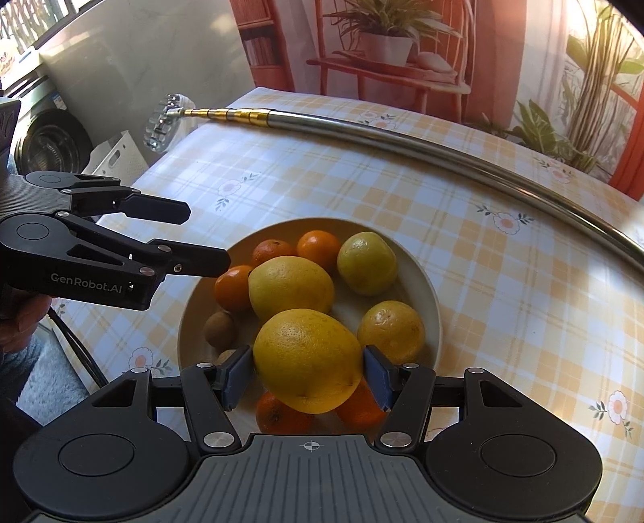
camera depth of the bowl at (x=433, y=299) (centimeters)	20.3
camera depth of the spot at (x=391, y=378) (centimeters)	9.5
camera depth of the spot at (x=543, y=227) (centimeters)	24.8
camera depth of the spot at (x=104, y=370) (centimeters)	24.6
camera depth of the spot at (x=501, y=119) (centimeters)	52.6
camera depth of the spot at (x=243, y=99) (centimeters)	53.4
